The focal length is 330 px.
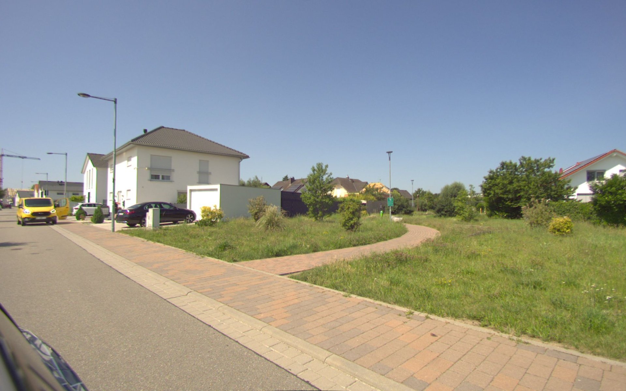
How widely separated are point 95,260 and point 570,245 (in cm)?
1283

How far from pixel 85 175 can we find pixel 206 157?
80.8 ft

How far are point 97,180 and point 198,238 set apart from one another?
31.9 metres

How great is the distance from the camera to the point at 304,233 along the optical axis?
14.0m

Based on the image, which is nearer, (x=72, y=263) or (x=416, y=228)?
(x=72, y=263)

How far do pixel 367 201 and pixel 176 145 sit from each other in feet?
88.1

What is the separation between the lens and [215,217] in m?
17.6

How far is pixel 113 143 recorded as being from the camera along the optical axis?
1602cm

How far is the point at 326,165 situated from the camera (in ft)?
80.1

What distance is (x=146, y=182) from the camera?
83.1ft

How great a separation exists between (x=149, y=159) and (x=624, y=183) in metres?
39.4

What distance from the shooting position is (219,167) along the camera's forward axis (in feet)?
96.5

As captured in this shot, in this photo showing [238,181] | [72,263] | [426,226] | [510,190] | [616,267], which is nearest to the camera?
[616,267]

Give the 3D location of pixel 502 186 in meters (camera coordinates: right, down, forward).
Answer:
(20.08, -0.75, 33.65)

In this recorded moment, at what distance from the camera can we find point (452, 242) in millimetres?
10928

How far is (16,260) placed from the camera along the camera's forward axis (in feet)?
27.4

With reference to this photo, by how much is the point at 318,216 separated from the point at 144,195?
13.6 meters

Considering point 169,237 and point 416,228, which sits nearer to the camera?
point 169,237

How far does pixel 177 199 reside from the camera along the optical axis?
83.5 ft

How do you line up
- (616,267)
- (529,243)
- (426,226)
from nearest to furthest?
(616,267)
(529,243)
(426,226)

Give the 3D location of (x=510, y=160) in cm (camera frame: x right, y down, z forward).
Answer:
(2040, -334, 3288)

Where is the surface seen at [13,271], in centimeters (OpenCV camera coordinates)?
(-630, 161, 697)
